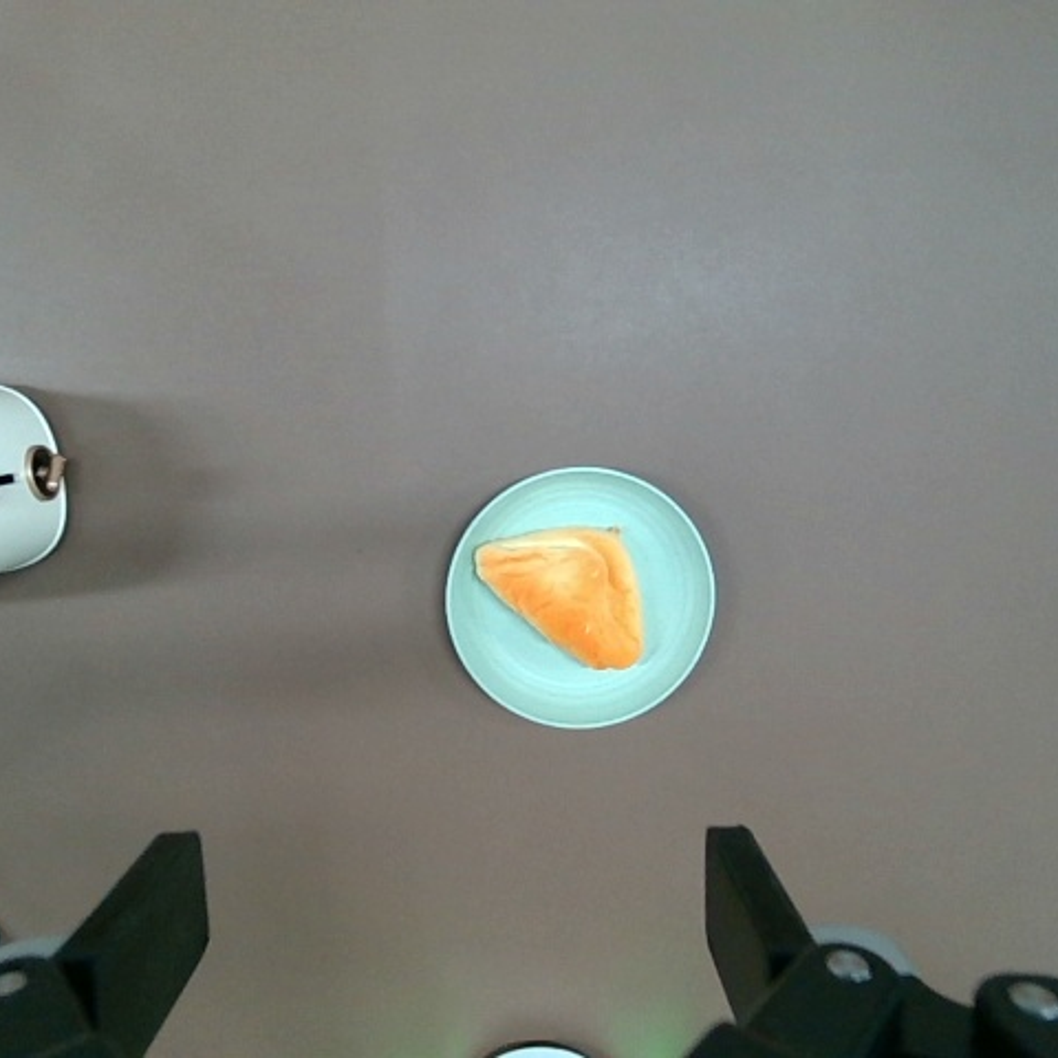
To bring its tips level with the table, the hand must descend 492 millimeters.
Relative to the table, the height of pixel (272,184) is 0 millimeters.
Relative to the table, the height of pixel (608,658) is 26 millimeters.
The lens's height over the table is 636 millimeters.
